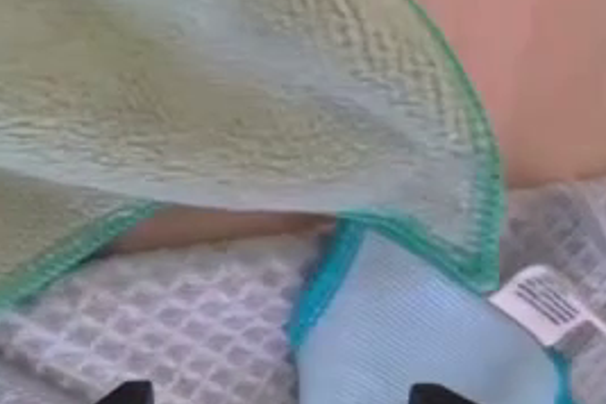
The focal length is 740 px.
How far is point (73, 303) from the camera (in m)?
0.16
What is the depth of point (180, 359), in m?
0.18
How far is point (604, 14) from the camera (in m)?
0.20
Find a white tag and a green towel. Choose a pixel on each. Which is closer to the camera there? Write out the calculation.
White tag: at (536, 298), depth ≈ 19.2 cm
Green towel: at (214, 57), depth ≈ 13.0 cm
Compare the depths: 13.0 < 19.2
Answer: green towel
